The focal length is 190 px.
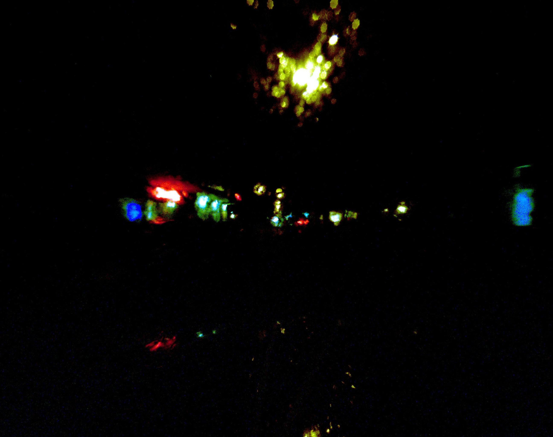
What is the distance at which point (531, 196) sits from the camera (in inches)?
269

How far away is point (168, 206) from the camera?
47.7ft

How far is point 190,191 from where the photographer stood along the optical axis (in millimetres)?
13833

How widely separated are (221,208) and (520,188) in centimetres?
2412

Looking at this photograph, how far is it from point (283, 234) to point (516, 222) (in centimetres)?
1554

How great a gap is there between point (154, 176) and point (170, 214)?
5.43 m

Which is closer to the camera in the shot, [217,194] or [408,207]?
[408,207]

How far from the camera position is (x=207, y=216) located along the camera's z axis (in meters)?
19.8

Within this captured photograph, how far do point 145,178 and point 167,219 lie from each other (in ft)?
18.1

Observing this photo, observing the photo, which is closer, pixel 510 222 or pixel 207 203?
pixel 510 222

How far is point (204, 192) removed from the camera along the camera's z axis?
15.0 m

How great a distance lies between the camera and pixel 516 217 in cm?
812

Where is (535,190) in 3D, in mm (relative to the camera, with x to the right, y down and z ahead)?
(8862, -1031, 6678)

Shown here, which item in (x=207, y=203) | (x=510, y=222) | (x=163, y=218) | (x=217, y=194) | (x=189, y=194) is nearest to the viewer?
(x=510, y=222)

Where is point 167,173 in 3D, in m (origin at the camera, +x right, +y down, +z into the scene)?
(-6.18, -2.65, 10.90)

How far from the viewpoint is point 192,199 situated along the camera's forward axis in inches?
653

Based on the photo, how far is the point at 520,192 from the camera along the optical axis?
6669mm

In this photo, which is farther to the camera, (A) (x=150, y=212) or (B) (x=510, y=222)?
(A) (x=150, y=212)

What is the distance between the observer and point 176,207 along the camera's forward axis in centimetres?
1467

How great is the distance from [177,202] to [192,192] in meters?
1.38

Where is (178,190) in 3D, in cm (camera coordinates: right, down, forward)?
(-676, -208, 1322)

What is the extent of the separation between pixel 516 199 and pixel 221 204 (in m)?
23.4

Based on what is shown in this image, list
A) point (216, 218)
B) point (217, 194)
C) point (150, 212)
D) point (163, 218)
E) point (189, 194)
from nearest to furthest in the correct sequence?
point (150, 212) → point (163, 218) → point (189, 194) → point (217, 194) → point (216, 218)
